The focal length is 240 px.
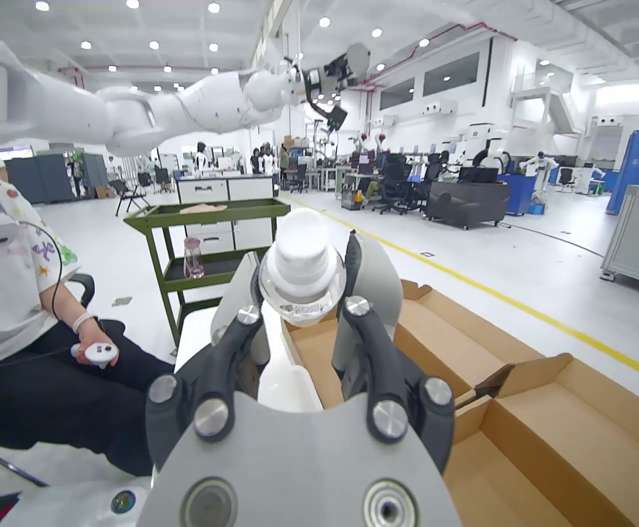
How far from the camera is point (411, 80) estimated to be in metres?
5.783

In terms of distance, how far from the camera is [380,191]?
14.360 feet

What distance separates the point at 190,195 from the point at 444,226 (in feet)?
10.437

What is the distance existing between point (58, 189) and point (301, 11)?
18.952 ft

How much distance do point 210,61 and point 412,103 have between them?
207.70 inches

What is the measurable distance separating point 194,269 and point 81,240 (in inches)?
116.14

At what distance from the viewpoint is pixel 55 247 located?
2.012 ft

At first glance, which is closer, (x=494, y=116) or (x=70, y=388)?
(x=70, y=388)

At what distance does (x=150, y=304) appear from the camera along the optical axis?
1714 millimetres

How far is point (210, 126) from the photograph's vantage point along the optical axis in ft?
1.751

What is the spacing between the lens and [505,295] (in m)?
1.645

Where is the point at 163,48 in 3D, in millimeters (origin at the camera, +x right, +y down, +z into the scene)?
(-3427, -4735, 5122)

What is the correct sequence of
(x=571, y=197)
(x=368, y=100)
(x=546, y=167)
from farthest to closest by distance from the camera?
(x=368, y=100) > (x=571, y=197) > (x=546, y=167)

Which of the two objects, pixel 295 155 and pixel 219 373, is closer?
pixel 219 373

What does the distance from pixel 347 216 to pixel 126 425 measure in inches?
147.72

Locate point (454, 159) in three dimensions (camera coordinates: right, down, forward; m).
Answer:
(2.338, -1.565, 3.856)

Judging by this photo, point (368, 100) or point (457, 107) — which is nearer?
point (457, 107)

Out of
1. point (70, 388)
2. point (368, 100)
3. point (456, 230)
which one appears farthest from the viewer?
point (368, 100)

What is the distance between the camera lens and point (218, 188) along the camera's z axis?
175.1 cm

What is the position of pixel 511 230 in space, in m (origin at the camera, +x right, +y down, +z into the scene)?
(2.613, -0.312, 3.027)

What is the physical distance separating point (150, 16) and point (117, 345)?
6270 millimetres

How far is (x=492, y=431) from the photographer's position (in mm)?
315

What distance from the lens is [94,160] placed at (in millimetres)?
4698
